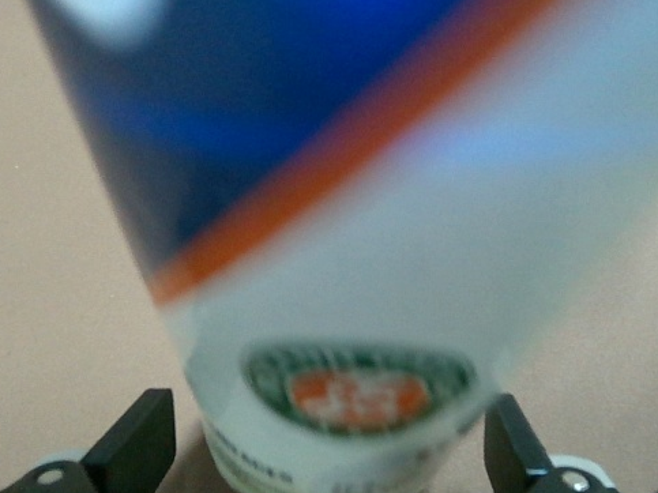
Q: How far off is the can at x=375, y=172 from whoever took this picture, in cm? No need to be exact. Digits only.
A: 10
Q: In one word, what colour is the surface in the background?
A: Beige
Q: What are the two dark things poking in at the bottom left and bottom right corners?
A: They look like the black fingers of a gripper.
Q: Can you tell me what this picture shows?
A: It's a blurry close-up of a blue and white container with an orange stripe and a green oval logo, seen between two black gripper fingers over a plain beige surface.
Q: Length of the straight line joining the spot at x=591, y=68 and the can at x=375, y=172, in cm? No need to be exact. Digits only.
A: 9
